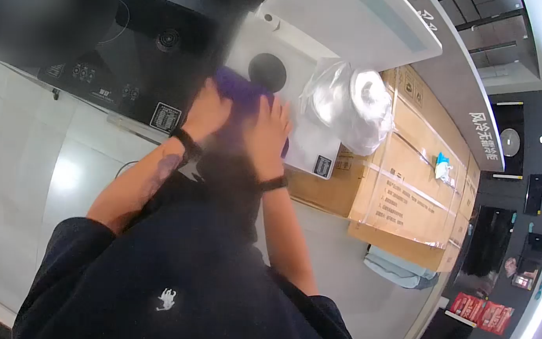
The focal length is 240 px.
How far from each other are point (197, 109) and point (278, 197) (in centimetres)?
23.7

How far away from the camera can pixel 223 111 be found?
1.520 ft

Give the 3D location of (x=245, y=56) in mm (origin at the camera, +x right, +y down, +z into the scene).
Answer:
(-54, -269, 526)

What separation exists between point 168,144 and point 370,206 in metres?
0.62

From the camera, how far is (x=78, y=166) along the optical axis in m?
1.08

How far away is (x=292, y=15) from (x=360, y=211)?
57.6cm

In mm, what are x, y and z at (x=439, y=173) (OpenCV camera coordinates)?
(747, 41, 870)

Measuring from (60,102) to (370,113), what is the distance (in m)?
1.49

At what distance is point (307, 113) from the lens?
0.60 m

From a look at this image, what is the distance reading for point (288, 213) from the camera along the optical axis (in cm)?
44.6

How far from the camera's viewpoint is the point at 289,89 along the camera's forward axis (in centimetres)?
57.8

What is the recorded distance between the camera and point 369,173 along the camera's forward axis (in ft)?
2.29

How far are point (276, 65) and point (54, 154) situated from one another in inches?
53.28

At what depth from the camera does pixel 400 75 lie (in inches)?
28.83

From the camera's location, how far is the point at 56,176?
102.1 centimetres

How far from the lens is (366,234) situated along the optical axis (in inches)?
75.24

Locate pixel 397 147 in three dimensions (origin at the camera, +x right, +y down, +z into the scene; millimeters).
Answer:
(436, -63, 742)
